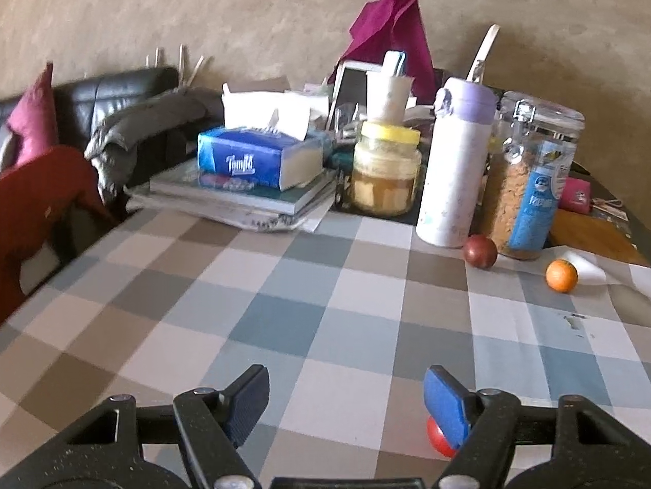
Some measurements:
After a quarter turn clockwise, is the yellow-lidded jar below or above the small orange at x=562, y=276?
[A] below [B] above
B
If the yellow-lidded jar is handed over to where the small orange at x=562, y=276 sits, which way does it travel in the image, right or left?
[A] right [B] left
A
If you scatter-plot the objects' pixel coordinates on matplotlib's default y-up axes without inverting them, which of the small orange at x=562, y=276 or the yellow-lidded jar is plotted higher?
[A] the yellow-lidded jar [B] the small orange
B
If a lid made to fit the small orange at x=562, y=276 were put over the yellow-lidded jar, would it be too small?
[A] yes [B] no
A
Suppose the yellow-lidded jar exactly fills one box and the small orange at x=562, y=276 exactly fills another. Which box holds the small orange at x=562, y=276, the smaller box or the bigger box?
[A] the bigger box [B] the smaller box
B
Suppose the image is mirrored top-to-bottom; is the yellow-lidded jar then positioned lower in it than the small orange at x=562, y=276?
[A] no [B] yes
B
